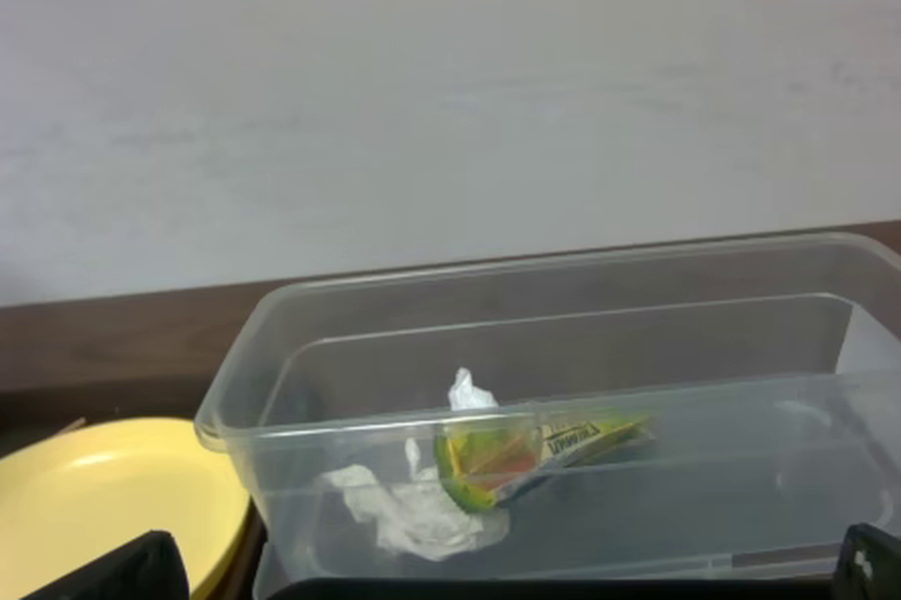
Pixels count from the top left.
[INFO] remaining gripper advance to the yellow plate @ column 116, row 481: 24 cm
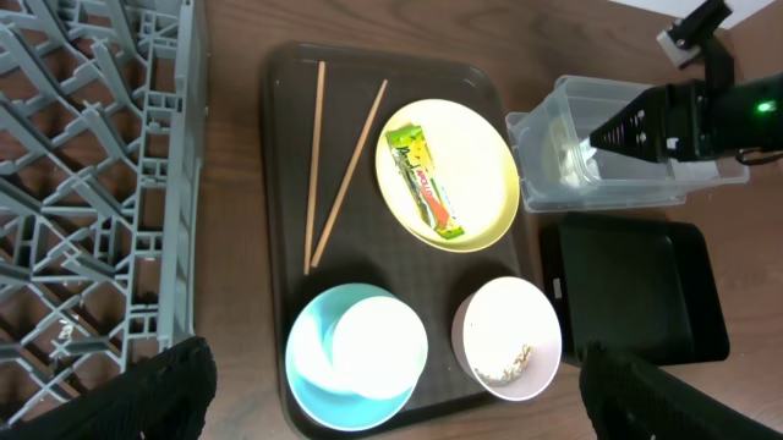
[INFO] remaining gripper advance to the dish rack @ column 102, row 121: 22 cm
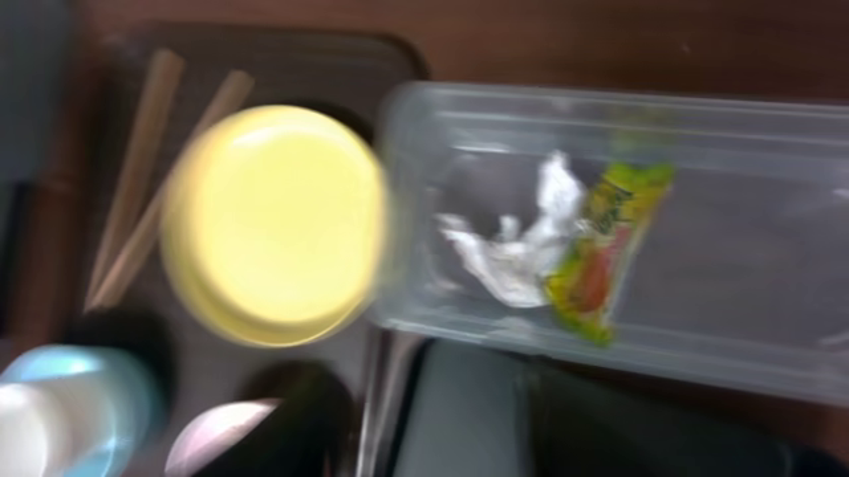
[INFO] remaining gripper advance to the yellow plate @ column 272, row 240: 25 cm
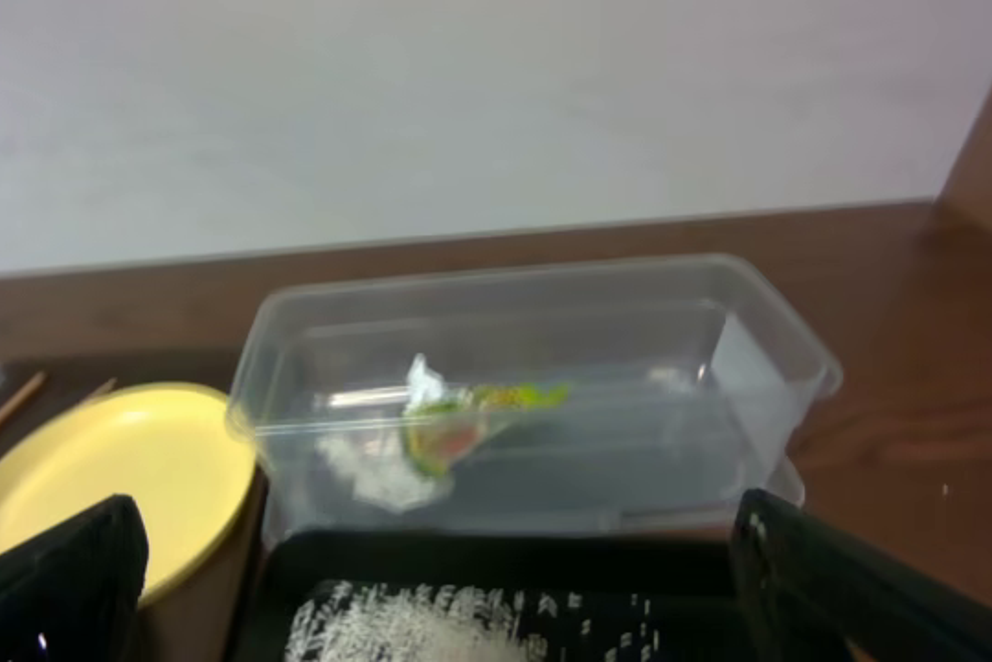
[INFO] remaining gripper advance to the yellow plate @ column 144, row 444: 29 cm
